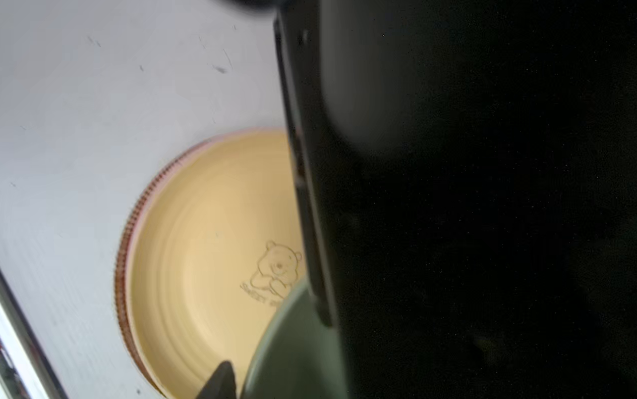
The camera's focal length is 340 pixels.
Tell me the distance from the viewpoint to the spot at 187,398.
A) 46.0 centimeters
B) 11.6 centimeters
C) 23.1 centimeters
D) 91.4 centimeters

C

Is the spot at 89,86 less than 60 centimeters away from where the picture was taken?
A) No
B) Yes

B

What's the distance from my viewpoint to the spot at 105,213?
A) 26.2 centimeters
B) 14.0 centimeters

A

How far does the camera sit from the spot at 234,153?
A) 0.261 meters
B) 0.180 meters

A

